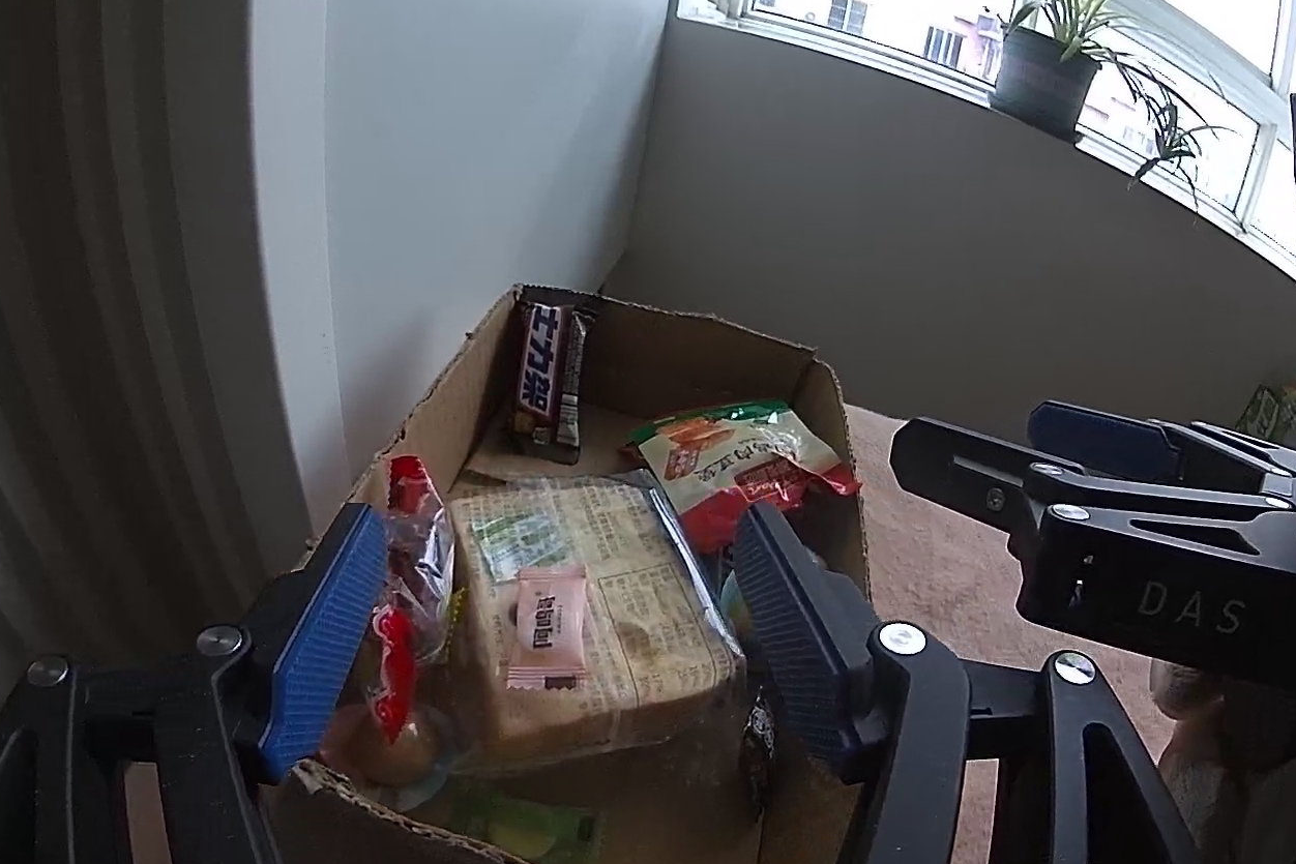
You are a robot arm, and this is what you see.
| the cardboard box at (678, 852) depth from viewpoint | 15.2 cm |
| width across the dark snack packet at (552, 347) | 3.1 cm |
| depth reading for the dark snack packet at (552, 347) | 30.9 cm |
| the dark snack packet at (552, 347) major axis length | 7.6 cm |
